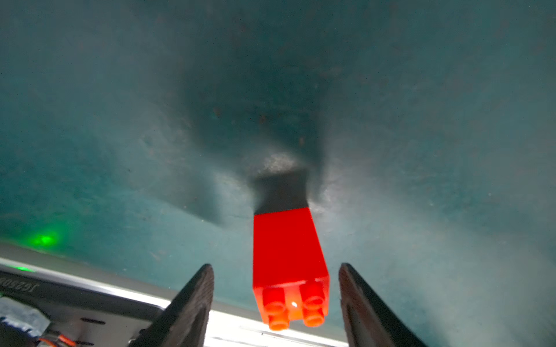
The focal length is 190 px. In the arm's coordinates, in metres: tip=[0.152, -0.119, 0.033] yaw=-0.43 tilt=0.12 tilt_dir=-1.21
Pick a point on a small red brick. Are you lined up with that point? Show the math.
Small red brick: pixel (289, 264)
Where the gripper would land: (275, 279)
Offset right in the image ≈ 0.006 m
Offset up in the image ≈ 0.014 m
Image right, in the arm's axes = (cos(yaw), sin(yaw)) = (cos(-0.43), sin(-0.43)) = (0.909, -0.417)
Image up, in the arm's axes = (-sin(yaw), cos(yaw)) = (0.417, 0.909)
Move = offset right · image right + offset up · image up = 0.006 · (0.909, -0.417) + 0.014 · (0.417, 0.909) = (0.011, 0.010) m
Goal = tip + move = (0.152, -0.119) + (0.011, 0.010) = (0.163, -0.109) m
Length of the move = √(0.011² + 0.010²) = 0.015 m
Lined up (within 0.02 m)? 0.015 < 0.02, so yes
